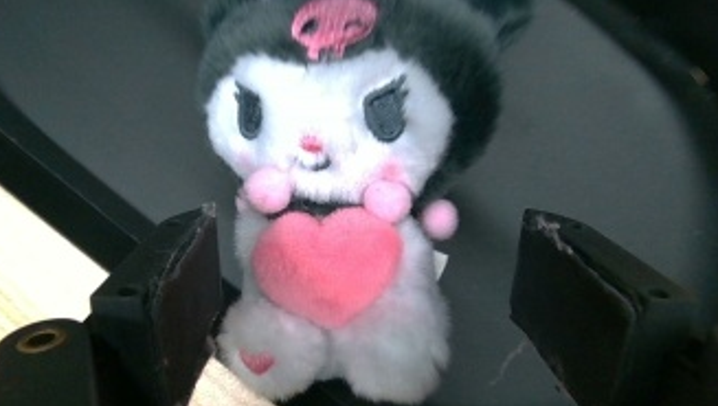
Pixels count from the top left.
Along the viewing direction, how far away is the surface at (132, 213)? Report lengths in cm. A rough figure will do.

The surface at (132, 213) sits about 15 centimetres away.

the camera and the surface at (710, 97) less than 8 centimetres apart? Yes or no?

no

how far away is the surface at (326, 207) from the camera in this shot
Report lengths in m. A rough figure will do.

It's about 0.11 metres away.

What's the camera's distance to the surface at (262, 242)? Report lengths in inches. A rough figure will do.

Roughly 4 inches from the viewpoint.

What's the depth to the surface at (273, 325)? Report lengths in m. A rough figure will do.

Close to 0.10 metres.

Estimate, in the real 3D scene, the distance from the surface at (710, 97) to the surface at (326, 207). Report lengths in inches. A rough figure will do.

It's about 5 inches.

